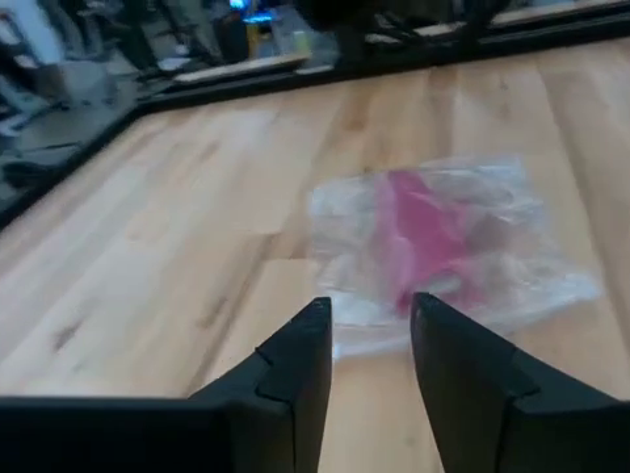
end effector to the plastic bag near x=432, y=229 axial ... 191 millimetres
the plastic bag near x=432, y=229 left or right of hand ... right
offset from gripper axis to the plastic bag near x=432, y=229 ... 56 millimetres to the right, then 40 millimetres down
